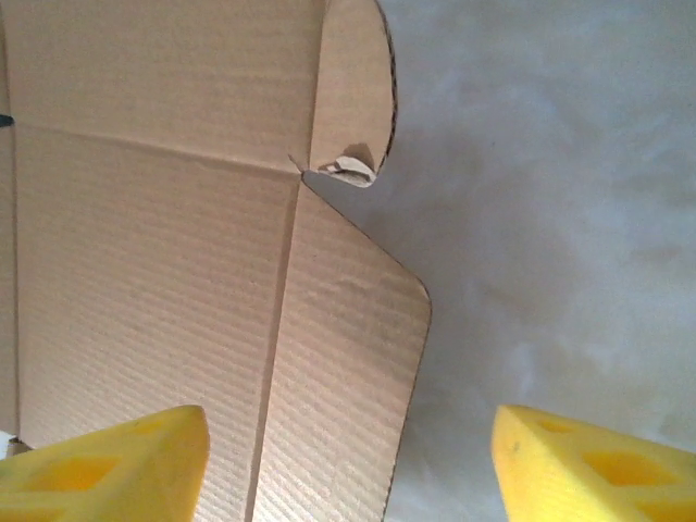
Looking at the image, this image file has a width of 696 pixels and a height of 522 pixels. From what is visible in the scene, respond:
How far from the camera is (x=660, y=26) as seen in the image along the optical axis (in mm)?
131

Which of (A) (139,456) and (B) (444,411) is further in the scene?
(B) (444,411)

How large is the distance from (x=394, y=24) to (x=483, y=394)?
155 mm

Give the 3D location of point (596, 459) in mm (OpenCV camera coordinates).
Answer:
(41, 32, 70)

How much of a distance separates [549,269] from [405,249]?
55 millimetres

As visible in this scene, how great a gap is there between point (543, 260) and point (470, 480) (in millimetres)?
85

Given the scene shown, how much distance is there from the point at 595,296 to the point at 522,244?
0.029 meters

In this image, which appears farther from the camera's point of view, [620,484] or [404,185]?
[404,185]

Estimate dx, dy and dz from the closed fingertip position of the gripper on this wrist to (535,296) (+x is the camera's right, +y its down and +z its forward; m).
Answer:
(0.065, -0.025, 0.055)

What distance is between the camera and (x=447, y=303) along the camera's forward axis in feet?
0.542

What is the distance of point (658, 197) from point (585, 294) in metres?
0.036

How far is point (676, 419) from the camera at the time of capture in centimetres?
12.6

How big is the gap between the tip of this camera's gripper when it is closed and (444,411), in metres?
0.083

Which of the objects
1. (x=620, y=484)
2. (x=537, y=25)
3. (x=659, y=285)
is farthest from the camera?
(x=537, y=25)

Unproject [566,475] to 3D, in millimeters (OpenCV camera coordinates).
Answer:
(33, 32, 65)

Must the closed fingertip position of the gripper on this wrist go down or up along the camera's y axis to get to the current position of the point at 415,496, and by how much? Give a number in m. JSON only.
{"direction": "down", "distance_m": 0.057}

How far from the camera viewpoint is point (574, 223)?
14.2 cm

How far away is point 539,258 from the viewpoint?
0.148m

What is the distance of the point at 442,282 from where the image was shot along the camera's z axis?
167mm

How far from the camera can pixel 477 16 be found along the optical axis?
162mm

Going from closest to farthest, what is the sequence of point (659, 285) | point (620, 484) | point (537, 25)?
1. point (620, 484)
2. point (659, 285)
3. point (537, 25)

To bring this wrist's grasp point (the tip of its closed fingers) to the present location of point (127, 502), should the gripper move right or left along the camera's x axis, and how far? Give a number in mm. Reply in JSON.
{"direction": "left", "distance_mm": 33}

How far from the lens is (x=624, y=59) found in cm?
13.6

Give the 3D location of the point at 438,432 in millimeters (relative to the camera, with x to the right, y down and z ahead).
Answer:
(35, 65, 165)

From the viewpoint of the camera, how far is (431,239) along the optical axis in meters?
0.170

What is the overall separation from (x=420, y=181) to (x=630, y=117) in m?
0.073

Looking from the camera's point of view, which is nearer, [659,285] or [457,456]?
[659,285]
